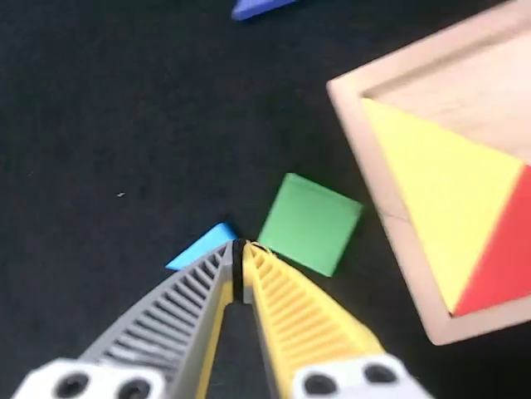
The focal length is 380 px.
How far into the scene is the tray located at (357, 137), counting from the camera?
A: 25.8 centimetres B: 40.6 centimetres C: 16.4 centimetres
C
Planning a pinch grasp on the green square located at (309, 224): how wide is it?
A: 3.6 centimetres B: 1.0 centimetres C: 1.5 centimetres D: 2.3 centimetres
A
